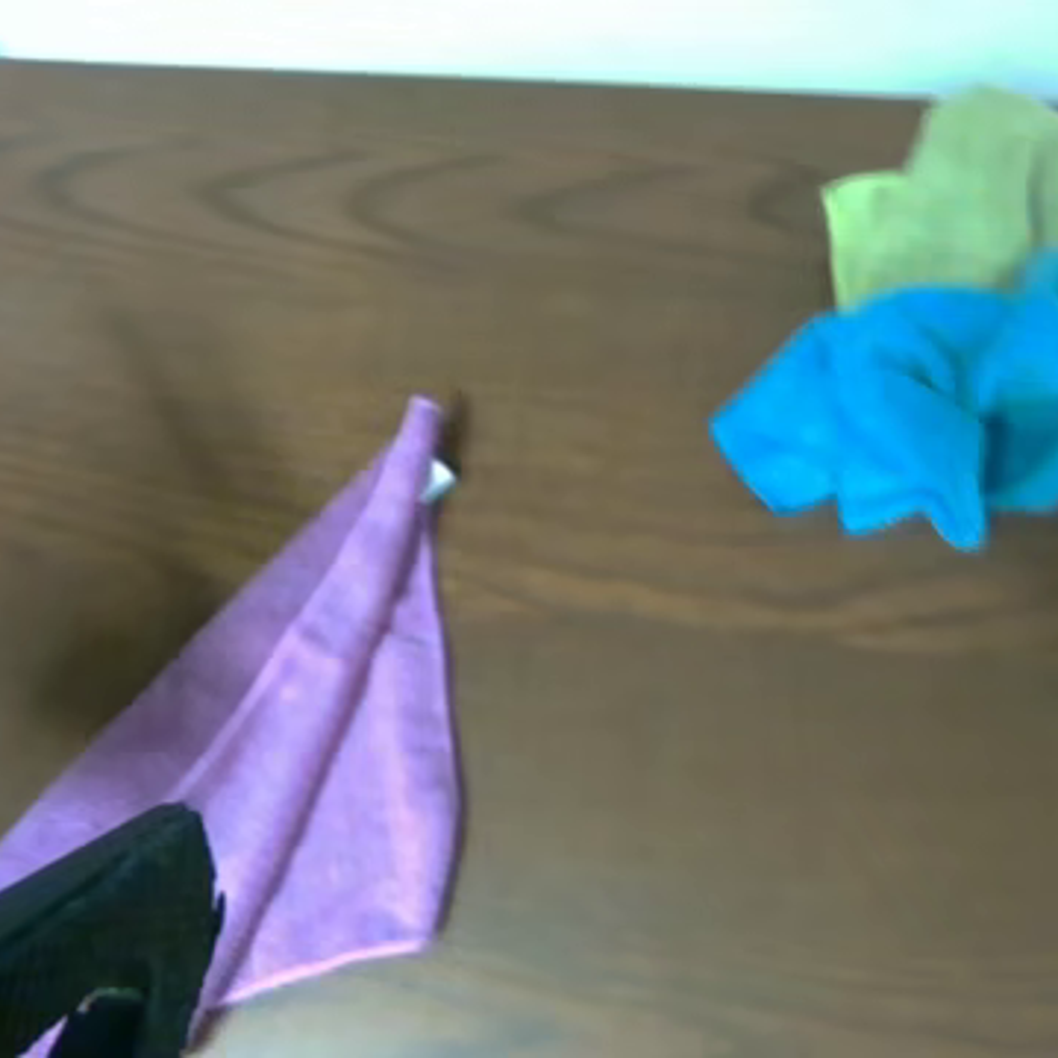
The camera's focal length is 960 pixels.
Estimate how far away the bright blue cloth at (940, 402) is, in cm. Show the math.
Actual size ≈ 12.8 cm
Edge pixels: (909, 288), (979, 546)
Apparent size = √((979 - 909)² + (546 - 288)²) = 267 px
Depth = focal length · actual size / apparent size = 960 · 12.8 / 267 = 46.0 cm
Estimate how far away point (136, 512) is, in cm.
50.2
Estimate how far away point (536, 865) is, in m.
0.424
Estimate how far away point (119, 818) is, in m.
0.440
